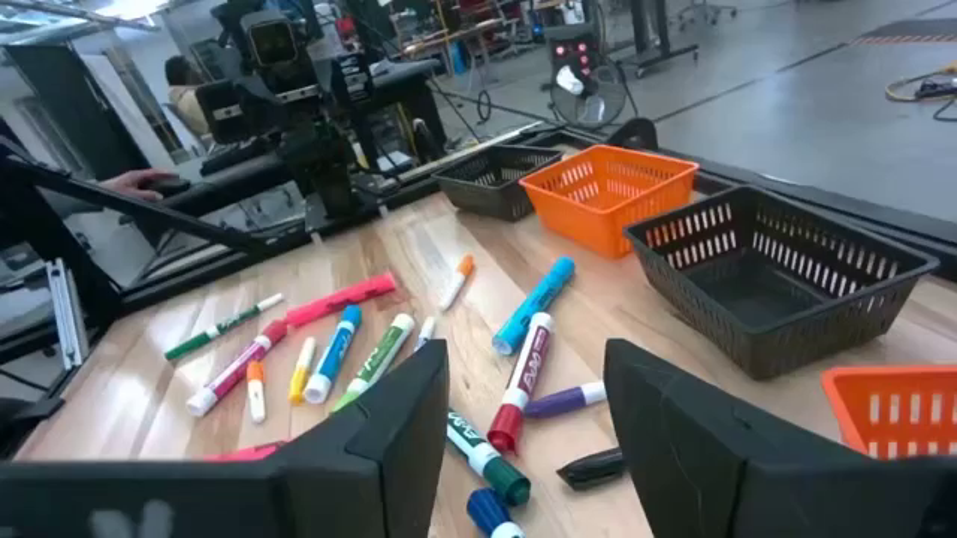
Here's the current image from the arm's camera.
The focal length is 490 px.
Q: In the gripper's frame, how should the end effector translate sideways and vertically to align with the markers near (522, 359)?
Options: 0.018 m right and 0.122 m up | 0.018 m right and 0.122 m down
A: 0.018 m right and 0.122 m down
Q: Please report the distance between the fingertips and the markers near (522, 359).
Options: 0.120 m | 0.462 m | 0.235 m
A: 0.235 m
